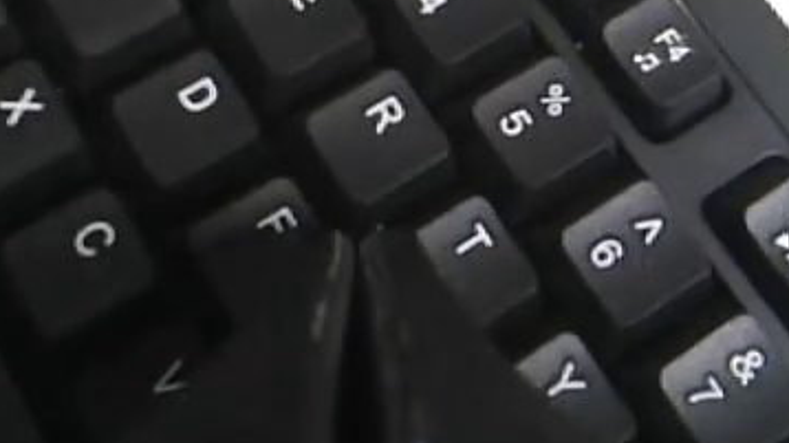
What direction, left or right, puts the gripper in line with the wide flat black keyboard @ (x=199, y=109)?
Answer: Going by the photo, left.
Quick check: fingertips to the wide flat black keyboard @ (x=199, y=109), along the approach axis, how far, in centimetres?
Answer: About 2 centimetres, forward only.
